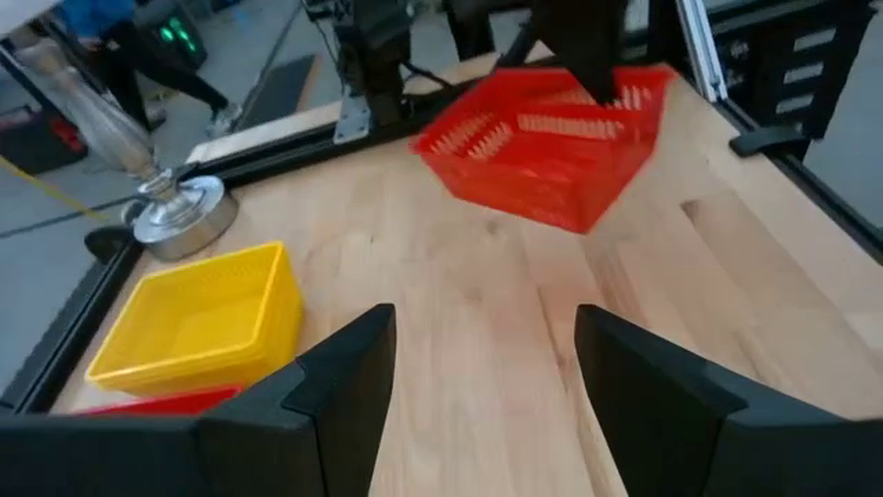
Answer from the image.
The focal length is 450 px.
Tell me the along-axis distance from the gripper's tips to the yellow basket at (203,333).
0.278 m
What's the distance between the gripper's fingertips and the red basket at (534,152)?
0.270 m
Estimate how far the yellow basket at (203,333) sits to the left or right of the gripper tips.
Left: 0.244 m
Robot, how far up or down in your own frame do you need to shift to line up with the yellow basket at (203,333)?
Down: 0.163 m
